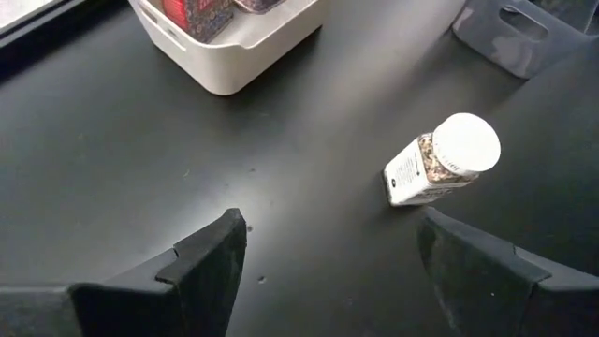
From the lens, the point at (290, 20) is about 29 centimeters away.
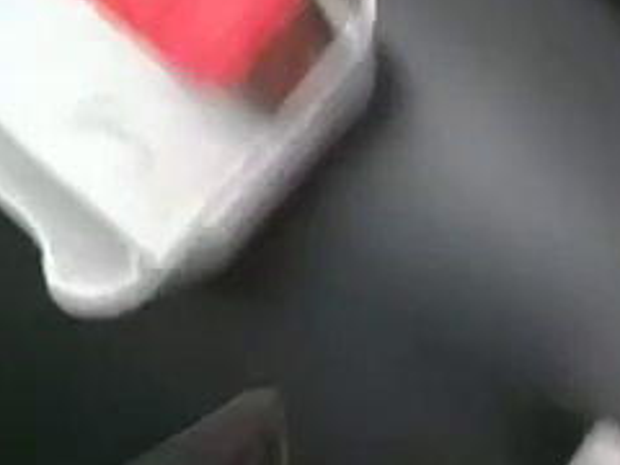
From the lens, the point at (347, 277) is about 33 centimeters away.
